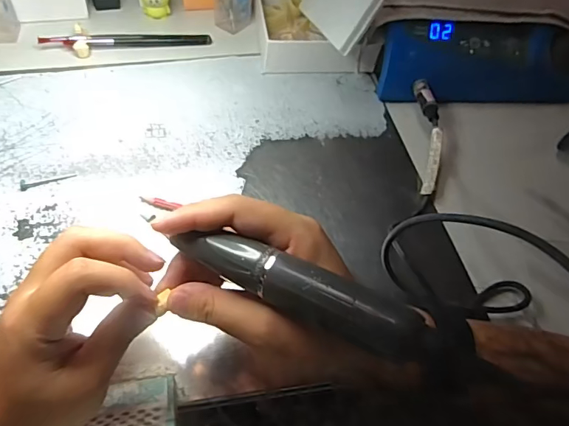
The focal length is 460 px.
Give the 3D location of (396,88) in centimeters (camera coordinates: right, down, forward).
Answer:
(11.4, -12.8, 48.8)

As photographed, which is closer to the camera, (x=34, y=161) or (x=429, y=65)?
(x=34, y=161)

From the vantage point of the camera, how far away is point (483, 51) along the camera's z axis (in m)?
0.492

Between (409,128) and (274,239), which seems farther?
(409,128)

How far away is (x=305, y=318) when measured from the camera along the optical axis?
22.4 centimetres

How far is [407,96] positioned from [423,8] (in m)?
0.086

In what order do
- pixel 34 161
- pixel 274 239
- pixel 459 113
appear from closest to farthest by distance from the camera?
pixel 274 239 < pixel 34 161 < pixel 459 113

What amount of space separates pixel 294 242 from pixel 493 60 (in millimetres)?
371

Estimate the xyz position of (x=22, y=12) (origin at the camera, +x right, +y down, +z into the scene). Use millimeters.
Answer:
(-306, -234, 505)

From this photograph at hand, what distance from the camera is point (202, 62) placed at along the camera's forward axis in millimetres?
509

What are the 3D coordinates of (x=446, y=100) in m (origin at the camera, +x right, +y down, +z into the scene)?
(0.171, -0.121, 0.514)

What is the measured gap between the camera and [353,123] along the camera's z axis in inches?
18.82

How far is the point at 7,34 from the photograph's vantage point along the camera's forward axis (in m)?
0.493

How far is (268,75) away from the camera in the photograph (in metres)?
0.507

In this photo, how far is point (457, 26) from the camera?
0.477m

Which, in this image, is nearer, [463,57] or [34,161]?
[34,161]

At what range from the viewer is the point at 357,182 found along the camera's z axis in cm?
43.4

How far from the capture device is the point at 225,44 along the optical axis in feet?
1.750

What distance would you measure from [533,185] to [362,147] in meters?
0.178

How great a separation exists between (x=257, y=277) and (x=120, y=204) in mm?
210

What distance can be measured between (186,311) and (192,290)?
12mm

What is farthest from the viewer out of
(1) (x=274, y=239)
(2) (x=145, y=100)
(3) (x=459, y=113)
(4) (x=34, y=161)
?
(3) (x=459, y=113)

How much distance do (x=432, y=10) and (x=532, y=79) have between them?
5.37 inches
